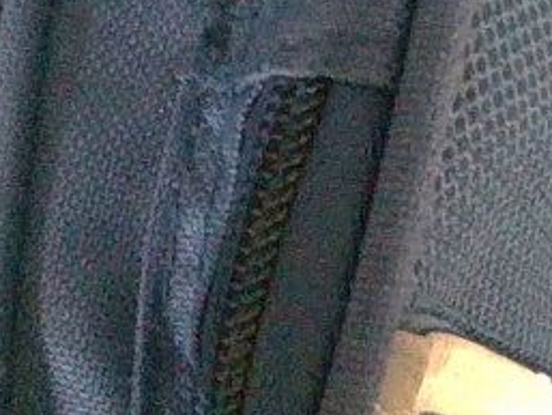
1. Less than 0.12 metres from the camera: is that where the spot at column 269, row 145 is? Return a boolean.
true
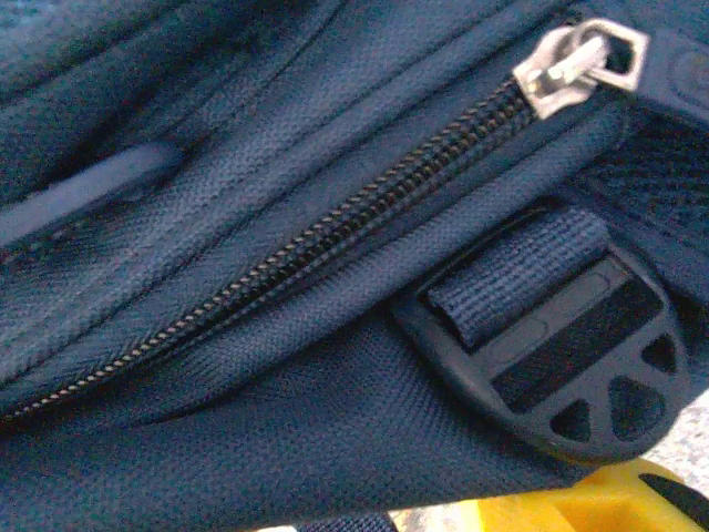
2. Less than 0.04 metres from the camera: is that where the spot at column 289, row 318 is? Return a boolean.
false
